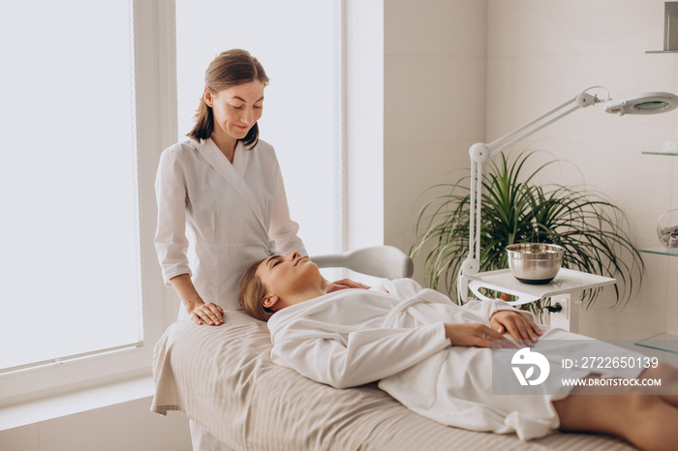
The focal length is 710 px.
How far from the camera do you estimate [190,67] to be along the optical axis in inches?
118

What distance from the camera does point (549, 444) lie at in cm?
139

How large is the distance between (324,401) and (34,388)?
1579 mm

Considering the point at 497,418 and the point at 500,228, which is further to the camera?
the point at 500,228

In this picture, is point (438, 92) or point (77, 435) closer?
point (77, 435)

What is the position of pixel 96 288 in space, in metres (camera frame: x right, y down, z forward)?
(-0.99, 0.26, 2.87)

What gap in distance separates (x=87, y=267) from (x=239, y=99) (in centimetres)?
112

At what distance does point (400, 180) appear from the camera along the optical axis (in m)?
3.40

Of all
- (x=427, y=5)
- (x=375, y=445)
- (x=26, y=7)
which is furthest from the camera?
(x=427, y=5)

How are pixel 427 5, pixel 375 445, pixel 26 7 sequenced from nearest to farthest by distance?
1. pixel 375 445
2. pixel 26 7
3. pixel 427 5

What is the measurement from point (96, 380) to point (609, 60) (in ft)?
8.39

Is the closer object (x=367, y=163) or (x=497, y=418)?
(x=497, y=418)

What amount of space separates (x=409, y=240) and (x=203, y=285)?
143cm

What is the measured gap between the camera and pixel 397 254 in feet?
8.68

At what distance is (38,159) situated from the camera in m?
2.70

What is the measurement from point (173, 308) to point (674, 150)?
2.09 metres

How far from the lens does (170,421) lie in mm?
2879

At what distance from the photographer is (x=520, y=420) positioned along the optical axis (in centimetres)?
142

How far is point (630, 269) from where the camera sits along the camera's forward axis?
3.05m

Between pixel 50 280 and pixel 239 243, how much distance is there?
0.93m

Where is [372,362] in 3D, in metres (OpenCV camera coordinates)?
(0.08, 0.33, 1.68)

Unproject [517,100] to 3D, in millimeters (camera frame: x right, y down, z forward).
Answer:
(882, -619, 3490)

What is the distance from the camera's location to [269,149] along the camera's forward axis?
246 centimetres
